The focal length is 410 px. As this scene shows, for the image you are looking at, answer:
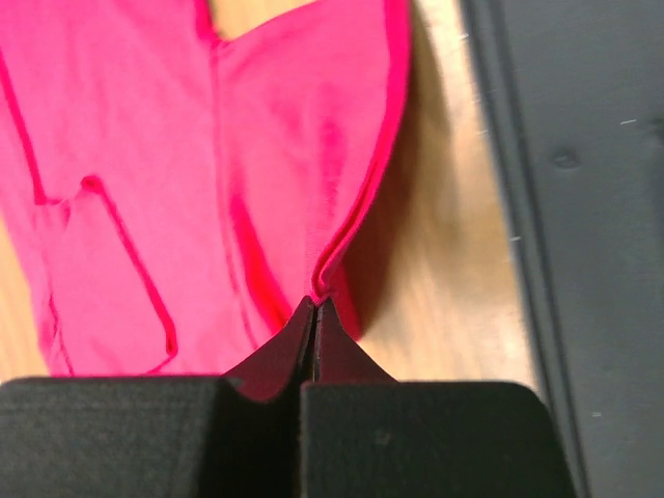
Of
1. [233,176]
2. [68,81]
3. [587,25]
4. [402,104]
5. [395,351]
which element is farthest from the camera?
[68,81]

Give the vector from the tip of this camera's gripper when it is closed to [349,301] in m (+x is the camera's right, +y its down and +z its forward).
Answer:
(0.014, 0.007, 0.076)

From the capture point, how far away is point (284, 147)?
0.230 m

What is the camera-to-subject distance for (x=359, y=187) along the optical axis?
0.581 feet

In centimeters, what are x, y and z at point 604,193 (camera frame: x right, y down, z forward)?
(10.5, -2.4, 15.7)

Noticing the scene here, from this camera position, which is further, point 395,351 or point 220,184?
point 220,184

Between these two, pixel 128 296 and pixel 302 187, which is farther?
pixel 128 296

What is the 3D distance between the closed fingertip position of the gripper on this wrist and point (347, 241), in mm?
35

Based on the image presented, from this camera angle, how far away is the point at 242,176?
25.2 centimetres

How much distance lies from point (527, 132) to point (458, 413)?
0.539 feet

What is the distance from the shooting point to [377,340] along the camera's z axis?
0.225 meters

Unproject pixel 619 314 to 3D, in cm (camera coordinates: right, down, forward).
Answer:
(11.5, 2.5, 16.2)

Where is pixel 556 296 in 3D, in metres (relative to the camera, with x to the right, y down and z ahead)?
(0.095, 0.018, 0.173)

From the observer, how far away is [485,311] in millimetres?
190

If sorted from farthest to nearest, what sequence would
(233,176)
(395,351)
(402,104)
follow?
(233,176) > (395,351) > (402,104)

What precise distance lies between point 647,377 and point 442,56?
15.8cm

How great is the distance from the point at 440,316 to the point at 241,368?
0.455 ft

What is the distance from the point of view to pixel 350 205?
0.577 feet

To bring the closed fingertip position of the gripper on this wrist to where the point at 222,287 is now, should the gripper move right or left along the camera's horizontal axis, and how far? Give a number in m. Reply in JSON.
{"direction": "left", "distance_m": 0.071}

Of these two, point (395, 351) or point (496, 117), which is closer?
point (496, 117)

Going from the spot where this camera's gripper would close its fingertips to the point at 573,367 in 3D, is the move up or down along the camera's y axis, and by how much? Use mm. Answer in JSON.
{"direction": "down", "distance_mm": 31}

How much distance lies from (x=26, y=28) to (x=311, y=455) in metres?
0.465

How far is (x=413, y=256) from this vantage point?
20.4 centimetres

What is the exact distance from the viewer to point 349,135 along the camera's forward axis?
190mm

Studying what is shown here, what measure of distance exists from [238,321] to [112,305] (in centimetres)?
16.1

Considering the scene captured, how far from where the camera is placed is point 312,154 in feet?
0.652

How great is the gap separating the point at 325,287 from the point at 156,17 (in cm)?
23.2
